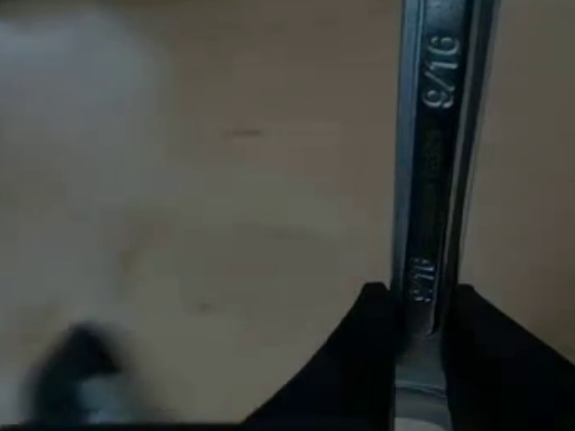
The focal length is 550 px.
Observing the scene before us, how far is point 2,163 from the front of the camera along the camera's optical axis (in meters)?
0.324

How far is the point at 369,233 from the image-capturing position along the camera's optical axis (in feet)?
0.599

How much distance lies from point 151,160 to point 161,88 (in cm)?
3.6

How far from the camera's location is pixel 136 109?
0.271 m

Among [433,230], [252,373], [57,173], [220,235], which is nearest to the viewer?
[433,230]

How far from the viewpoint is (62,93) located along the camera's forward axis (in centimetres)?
31.0

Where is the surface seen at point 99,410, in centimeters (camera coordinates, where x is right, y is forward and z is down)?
(-6.8, 21.4, 7.1)

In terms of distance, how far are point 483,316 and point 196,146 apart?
178 millimetres

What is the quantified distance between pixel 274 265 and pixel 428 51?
0.145 m

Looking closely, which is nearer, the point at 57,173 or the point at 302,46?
the point at 302,46

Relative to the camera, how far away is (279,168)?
0.698ft

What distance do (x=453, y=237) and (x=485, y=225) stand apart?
0.087 meters

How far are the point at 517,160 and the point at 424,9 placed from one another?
0.115 m

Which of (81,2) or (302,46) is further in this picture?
(81,2)

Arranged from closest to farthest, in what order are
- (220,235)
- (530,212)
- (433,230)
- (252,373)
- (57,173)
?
(433,230) → (530,212) → (252,373) → (220,235) → (57,173)

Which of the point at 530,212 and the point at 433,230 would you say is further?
the point at 530,212

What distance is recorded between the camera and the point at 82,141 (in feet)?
0.944

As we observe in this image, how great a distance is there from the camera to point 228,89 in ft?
0.788

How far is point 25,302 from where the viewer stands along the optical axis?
27.6 centimetres

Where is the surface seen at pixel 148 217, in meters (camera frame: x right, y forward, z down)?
(-0.058, 0.246, 0.001)

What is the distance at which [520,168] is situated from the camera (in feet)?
0.521

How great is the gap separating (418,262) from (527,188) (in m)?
0.089

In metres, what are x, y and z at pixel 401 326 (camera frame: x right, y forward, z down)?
(0.020, 0.093, 0.019)
